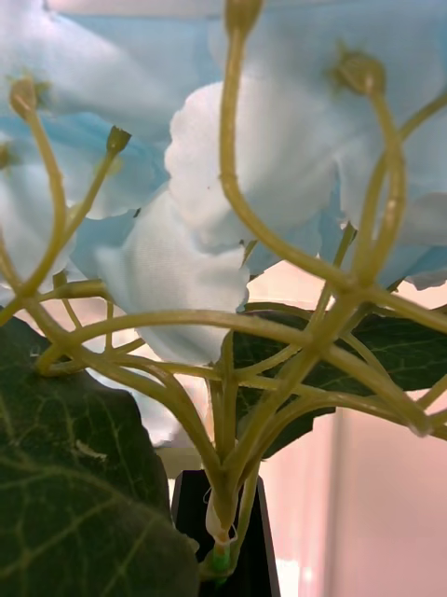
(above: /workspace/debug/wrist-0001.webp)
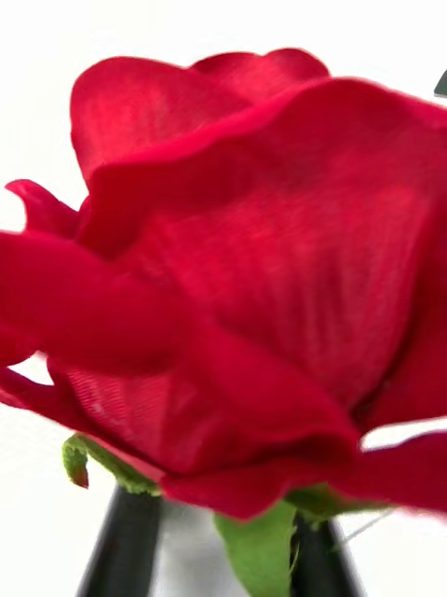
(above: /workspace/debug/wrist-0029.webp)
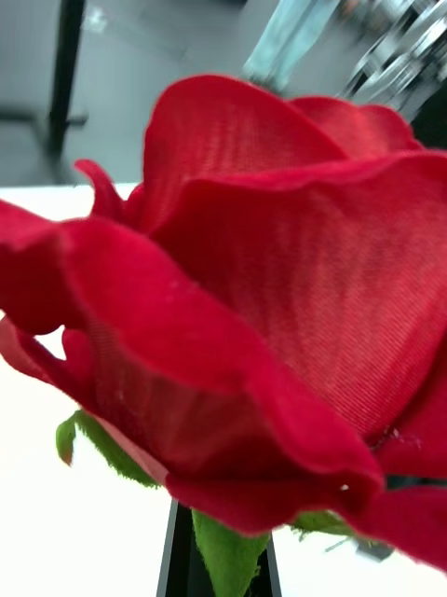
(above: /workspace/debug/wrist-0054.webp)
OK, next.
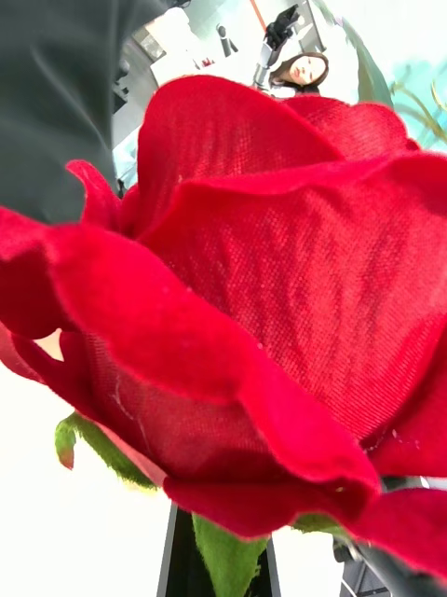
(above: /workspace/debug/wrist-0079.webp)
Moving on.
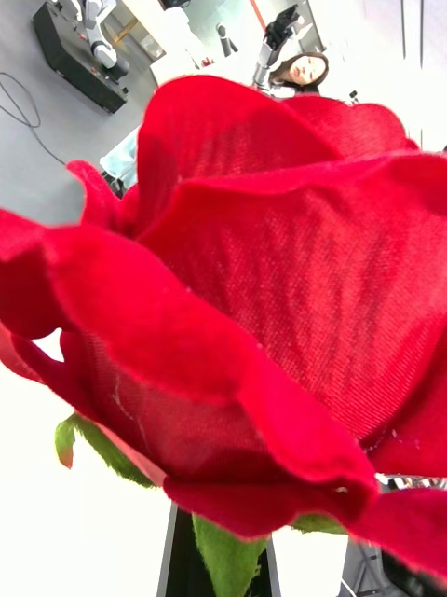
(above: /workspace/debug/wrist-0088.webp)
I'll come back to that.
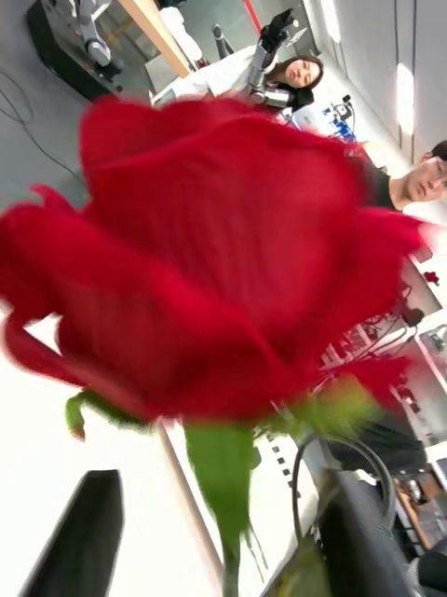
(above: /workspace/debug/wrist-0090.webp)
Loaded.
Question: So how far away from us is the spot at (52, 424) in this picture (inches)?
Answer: 17.5 inches.

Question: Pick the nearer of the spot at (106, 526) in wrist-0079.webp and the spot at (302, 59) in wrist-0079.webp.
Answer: The spot at (106, 526) in wrist-0079.webp.

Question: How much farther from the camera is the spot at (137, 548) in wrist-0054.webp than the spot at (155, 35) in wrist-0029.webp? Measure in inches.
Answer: 8.6 inches.

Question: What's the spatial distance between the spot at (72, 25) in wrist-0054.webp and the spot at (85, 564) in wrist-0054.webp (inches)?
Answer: 49.8 inches.

